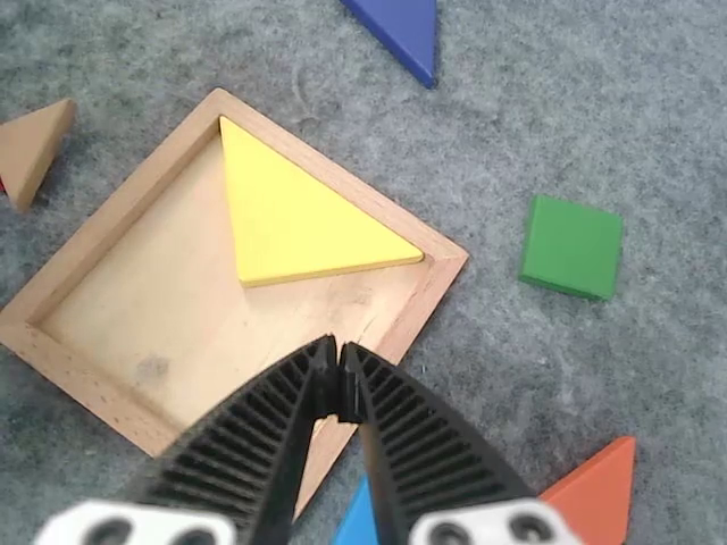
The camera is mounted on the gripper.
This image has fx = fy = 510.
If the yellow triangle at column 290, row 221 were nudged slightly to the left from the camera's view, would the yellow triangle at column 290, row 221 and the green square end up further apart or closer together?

further apart

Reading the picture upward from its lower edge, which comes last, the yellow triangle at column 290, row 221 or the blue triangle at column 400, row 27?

the blue triangle

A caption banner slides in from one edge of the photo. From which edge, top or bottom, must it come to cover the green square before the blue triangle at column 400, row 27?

bottom

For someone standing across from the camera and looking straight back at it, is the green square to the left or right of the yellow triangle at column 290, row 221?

left

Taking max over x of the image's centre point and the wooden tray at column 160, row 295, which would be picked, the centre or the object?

the centre

